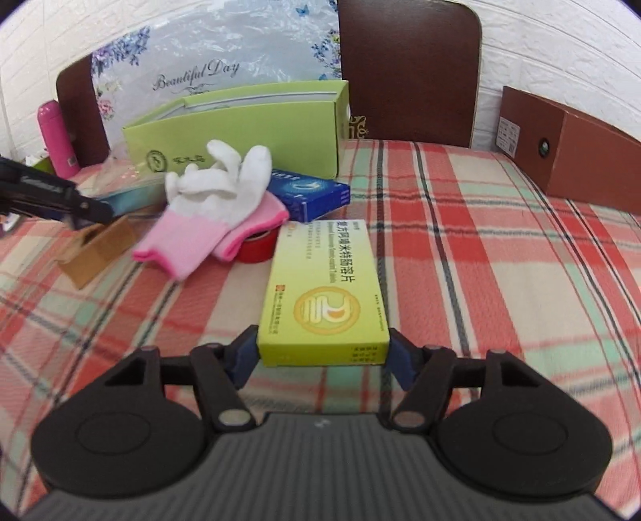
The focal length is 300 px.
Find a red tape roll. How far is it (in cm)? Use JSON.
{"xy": [257, 246], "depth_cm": 22.0}
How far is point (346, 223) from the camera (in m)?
0.218
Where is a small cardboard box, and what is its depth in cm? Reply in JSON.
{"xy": [99, 248], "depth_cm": 22.1}
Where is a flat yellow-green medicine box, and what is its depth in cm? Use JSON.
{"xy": [324, 292], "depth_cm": 15.1}
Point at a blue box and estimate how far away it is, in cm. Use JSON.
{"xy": [309, 192], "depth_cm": 23.1}
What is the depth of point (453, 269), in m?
0.212
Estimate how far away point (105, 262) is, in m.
0.228
